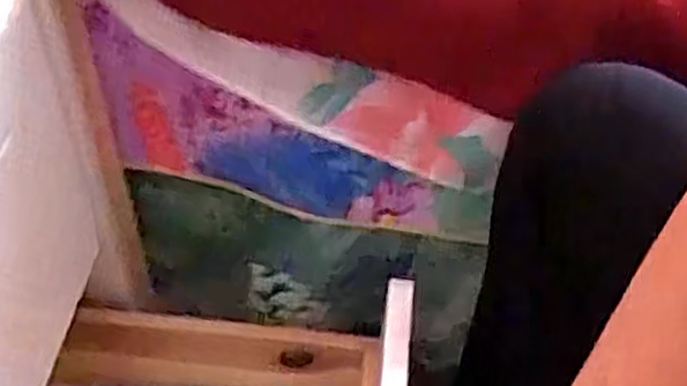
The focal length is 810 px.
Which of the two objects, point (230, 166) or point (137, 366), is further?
point (137, 366)

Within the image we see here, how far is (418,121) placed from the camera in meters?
0.484

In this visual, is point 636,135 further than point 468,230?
No

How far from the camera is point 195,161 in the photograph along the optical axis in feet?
1.889

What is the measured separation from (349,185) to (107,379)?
0.814ft

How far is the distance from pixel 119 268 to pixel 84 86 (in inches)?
5.67

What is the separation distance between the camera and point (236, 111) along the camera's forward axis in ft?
1.730

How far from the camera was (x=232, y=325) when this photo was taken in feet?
1.930

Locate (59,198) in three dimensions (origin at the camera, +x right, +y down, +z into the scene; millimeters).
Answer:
(-163, 5, 505)

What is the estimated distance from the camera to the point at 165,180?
0.595 m

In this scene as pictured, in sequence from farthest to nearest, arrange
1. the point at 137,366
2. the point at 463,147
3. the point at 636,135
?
1. the point at 137,366
2. the point at 463,147
3. the point at 636,135

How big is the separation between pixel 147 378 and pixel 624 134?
40.3 centimetres

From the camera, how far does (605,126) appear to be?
17.01 inches

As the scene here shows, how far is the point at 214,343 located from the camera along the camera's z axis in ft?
1.981

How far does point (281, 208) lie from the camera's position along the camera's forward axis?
57.1cm

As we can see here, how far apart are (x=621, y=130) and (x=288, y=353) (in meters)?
0.299

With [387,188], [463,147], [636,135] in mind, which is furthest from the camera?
[387,188]

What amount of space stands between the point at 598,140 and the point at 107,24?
11.19 inches

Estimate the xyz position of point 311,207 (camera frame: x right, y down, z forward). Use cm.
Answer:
(-2.1, 1.1, 57.1)

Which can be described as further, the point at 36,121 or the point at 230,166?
the point at 230,166

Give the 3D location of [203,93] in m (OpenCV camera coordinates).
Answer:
(-0.083, -0.060, 0.525)

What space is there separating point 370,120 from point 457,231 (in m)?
0.123

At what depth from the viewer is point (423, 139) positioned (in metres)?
0.488
